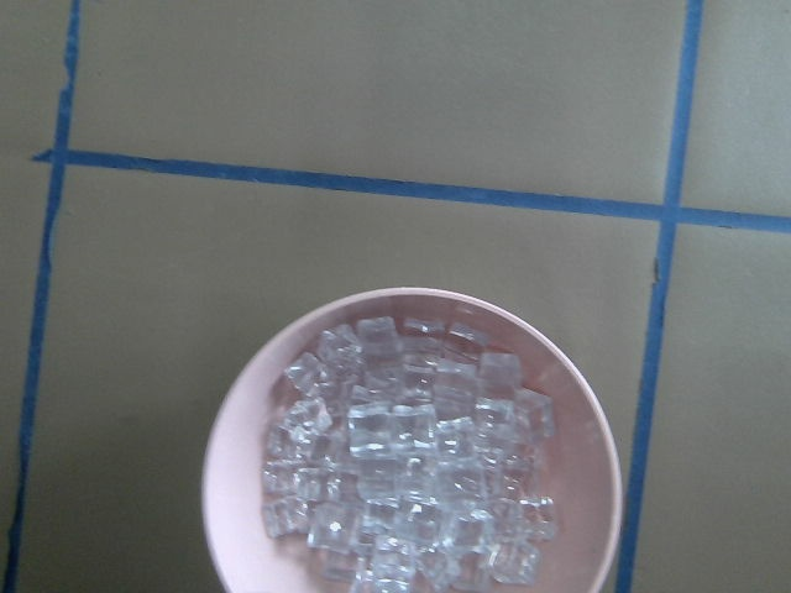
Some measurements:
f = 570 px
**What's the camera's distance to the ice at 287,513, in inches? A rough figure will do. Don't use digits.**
Thirteen inches

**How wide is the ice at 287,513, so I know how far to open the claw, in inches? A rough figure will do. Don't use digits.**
One inch

